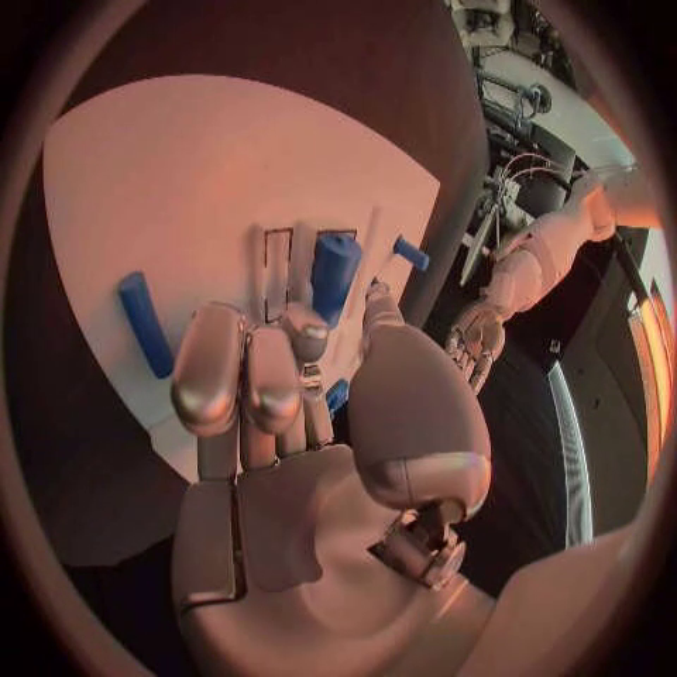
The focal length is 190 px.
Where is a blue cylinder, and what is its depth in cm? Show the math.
Pixel: (333, 275)
Endpoints: (312, 274), (352, 281)
Apparent span = sqrt((352 - 312)**2 + (281 - 274)**2) = 41 px
Physical span ~ 2.8 cm
Depth = focal length * physical span / apparent span = 190 * 2.8 / 41 = 13.0 cm
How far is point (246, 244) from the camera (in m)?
0.103
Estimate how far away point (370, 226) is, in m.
0.174
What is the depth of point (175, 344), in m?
0.096
